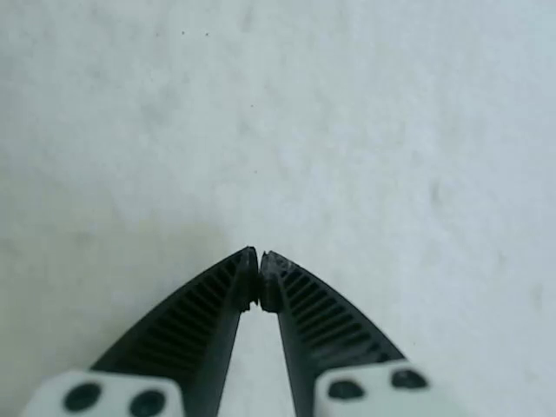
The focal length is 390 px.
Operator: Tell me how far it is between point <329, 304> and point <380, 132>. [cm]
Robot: 12.3 cm.
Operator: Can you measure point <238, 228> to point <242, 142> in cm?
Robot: 4.0 cm.
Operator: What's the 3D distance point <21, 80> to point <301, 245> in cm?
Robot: 13.4 cm.
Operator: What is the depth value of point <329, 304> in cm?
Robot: 10.4 cm.
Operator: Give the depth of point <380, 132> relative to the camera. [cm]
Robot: 20.2 cm.
